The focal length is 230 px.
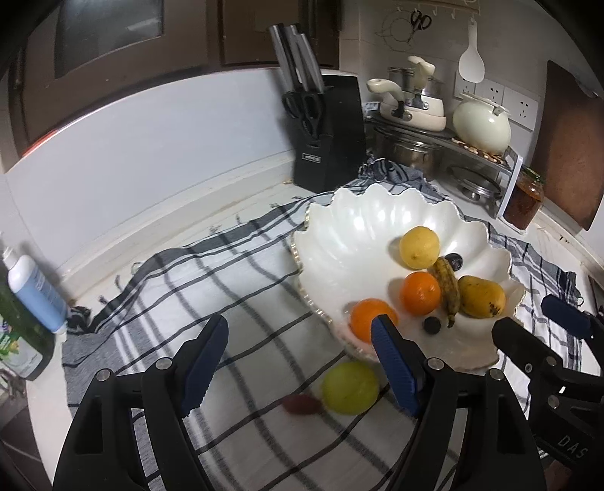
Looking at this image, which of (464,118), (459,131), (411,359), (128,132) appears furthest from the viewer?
(459,131)

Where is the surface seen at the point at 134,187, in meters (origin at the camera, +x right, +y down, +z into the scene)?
(-0.254, -0.107, 0.281)

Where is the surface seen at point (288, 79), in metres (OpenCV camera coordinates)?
(-0.019, -0.302, 0.312)

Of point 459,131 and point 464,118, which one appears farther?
point 459,131

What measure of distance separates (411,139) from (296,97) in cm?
28.9

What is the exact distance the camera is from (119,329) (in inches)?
8.83

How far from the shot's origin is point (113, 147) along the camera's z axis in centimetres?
22.4

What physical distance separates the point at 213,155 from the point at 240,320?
0.28 m

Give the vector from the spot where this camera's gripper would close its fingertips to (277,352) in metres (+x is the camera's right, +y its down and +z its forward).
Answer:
(-0.021, 0.061, 0.088)

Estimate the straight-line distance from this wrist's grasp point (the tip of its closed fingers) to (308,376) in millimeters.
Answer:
105

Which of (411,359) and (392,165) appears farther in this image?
(392,165)

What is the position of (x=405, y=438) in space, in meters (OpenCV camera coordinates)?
(0.095, 0.163, 0.145)

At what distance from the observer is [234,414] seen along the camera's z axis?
170 mm

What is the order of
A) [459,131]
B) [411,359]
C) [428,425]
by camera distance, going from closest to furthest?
1. [428,425]
2. [411,359]
3. [459,131]

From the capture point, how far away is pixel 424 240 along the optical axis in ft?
0.83

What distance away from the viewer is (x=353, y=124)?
1.252 feet

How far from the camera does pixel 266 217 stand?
0.37m

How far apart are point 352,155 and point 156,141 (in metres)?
0.36

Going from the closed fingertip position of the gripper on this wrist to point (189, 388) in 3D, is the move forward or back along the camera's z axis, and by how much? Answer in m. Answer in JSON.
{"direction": "back", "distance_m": 0.068}

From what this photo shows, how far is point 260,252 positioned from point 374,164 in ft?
1.13

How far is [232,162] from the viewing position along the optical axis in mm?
391

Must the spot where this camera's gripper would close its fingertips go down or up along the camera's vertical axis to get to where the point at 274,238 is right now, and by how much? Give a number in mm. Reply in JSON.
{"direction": "up", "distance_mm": 62}

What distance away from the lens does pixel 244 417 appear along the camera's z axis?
0.17 meters

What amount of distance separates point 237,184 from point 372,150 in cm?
35.6

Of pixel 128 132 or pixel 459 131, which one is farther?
pixel 459 131

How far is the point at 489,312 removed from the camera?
0.606 ft

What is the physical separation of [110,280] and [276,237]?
0.29 m
